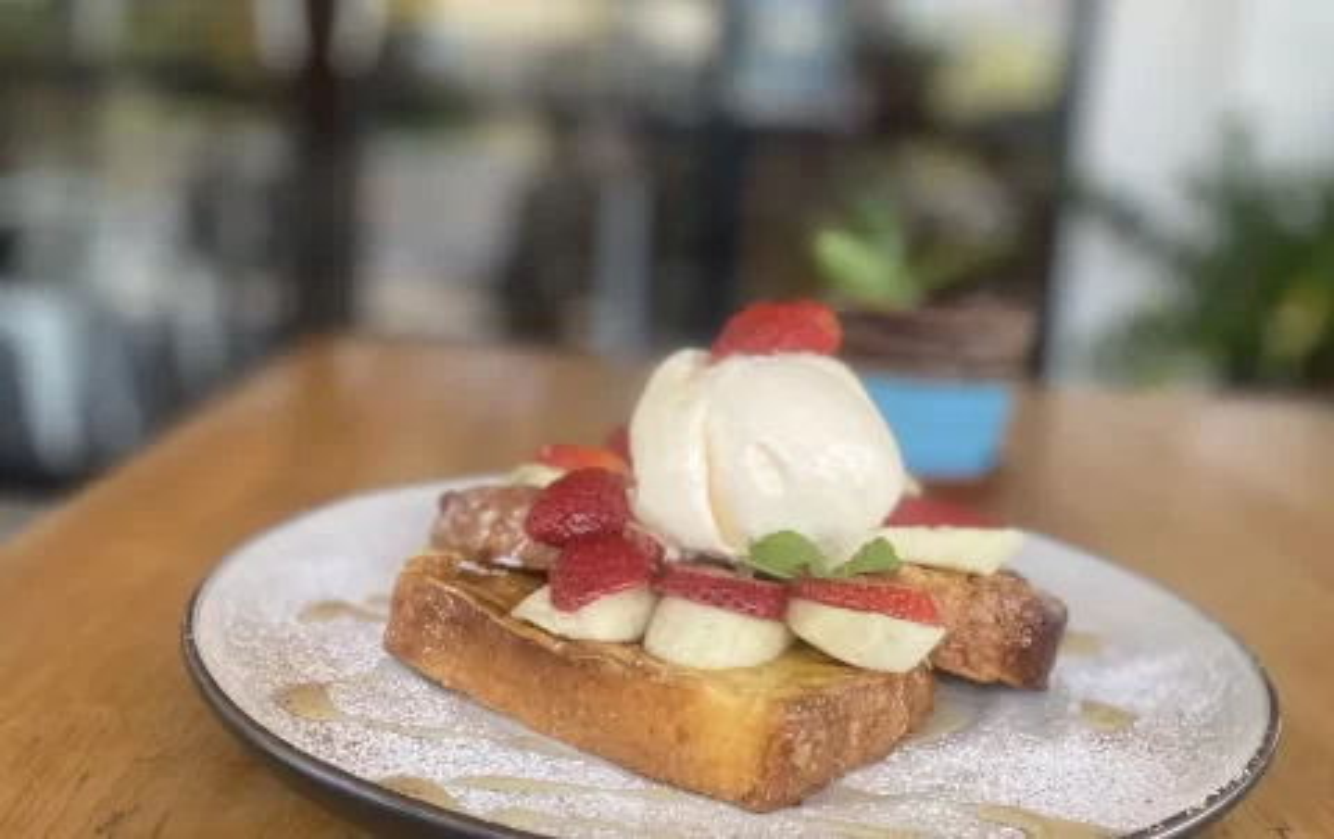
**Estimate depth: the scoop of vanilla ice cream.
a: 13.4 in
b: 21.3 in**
b

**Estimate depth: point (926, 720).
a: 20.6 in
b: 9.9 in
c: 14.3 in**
a

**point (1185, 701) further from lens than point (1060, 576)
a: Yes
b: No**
b

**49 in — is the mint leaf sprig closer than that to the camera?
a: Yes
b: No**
a

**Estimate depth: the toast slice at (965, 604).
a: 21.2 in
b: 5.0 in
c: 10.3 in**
a

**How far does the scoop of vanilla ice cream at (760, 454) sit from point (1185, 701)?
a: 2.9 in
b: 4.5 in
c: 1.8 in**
b

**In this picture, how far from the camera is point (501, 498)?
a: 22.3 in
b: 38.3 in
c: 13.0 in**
a

